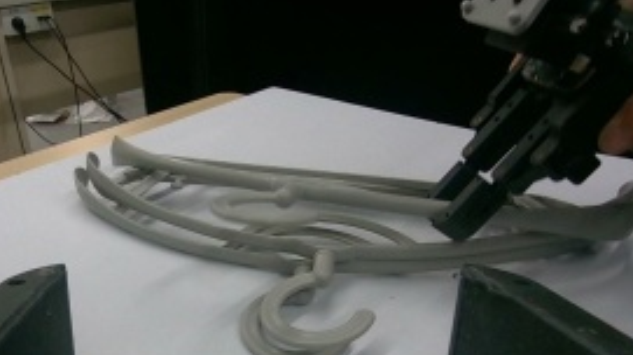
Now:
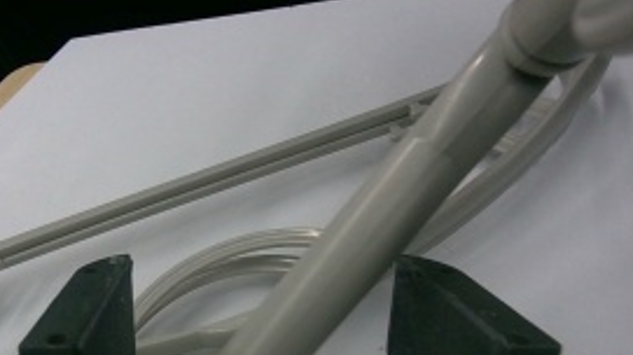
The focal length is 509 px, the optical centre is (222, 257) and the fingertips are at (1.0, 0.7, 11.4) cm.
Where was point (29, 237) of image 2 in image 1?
[214, 170]
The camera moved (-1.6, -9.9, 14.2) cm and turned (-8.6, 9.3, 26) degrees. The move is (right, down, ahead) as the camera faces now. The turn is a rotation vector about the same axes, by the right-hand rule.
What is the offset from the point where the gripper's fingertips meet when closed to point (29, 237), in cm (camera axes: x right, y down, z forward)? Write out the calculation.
Match in image 1: (214, 170)
Lens distortion: small
Without the rotation = (214, 170) rotated by (8.6, -9.3, -26) degrees = (74, 121)
Disparity in y = 121 − 237 = -116 px
Pixels from centre = 121 − 257 = -136 px
Depth = (focal length × move down − pixels from centre × move ahead) / disparity = (509 × (-9.9) − (-136) × 14.2) / (-116) = (-5039.1 − (-1931.2)) / (-116) = -3107.9 / (-116) = 26.8 cm
Right of the camera = (x − centre x) × depth / focal length = (29 − 222) × 26.8 / 509 = -10.2 cm
Down from the camera = (y − centre y) × depth / focal length = (237 − 257) × 26.8 / 509 = -1.1 cm
Offset = (right, down, depth) − fingertips = (-10.2, -1.1, 26.8) − (1.0, 0.7, 11.4) = (-11.2, -1.8, 15.4) cm
Between the fingers? no
